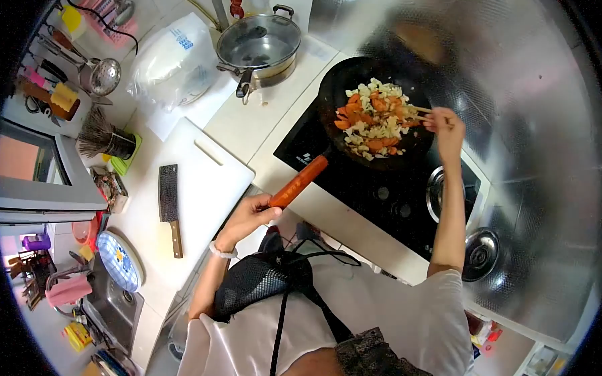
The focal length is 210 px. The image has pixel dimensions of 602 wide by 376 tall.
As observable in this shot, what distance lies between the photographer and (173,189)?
55.1 cm

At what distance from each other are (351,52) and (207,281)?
0.820 meters

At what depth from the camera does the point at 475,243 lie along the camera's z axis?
0.516 m

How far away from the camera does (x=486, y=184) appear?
24.98 inches

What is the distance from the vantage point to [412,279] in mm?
561

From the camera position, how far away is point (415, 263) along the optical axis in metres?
0.566

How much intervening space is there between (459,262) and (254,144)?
1.992 feet

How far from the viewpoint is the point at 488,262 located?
455 millimetres

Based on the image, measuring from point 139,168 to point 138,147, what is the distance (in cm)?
8.1

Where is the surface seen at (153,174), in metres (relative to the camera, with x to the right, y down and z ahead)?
(-0.492, -0.042, 0.555)

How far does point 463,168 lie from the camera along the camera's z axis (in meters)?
0.613

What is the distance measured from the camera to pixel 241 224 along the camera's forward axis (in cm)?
36.0

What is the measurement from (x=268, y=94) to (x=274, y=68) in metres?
0.089

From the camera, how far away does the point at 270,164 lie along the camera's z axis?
1.902 ft

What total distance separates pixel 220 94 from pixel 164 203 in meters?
0.387

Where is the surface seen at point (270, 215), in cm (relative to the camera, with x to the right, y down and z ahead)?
(-5.6, 5.0, 37.0)

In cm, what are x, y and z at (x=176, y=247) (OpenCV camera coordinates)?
(-38.3, 18.2, 52.7)

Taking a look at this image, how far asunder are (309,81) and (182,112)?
43.4 centimetres
